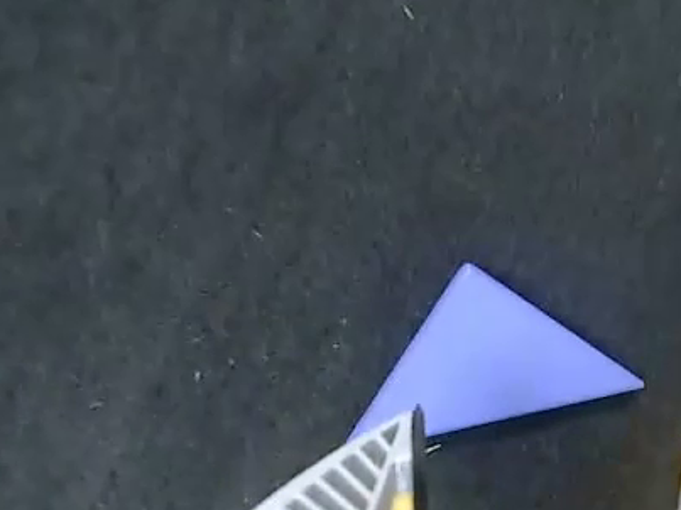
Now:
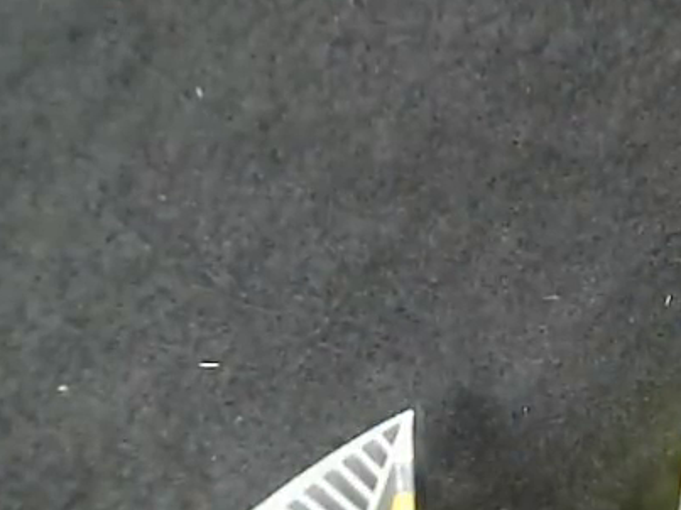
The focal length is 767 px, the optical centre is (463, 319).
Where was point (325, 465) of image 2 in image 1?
on the gripper
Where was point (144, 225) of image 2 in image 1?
out of view
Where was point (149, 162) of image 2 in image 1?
out of view
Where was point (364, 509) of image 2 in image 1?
on the gripper
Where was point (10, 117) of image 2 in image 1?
out of view
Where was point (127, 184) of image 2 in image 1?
out of view
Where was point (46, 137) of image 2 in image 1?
out of view
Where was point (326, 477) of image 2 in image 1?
on the gripper
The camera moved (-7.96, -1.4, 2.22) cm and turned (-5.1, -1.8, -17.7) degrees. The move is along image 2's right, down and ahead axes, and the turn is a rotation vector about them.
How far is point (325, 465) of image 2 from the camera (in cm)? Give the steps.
Match in image 1: it moves with the camera, so can't triangulate
Depth ≈ 11.0 cm
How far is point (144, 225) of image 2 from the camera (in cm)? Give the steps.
Match in image 1: out of view, so can't triangulate
Depth ≈ 12.9 cm
